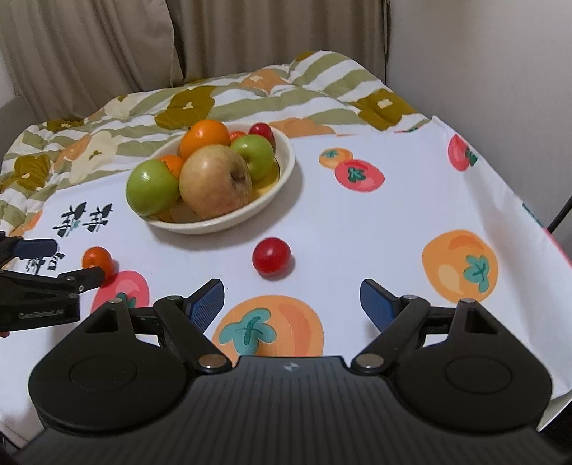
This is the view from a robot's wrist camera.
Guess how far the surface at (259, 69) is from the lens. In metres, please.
1.149 m from the camera.
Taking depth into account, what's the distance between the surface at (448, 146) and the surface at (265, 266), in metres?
approx 0.297 m
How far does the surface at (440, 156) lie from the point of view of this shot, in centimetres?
Depth: 31.1 cm.
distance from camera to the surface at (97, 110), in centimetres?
The surface at (97, 110) sits about 111.7 cm away.
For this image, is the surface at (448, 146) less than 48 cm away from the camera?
yes
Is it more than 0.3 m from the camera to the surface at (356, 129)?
yes
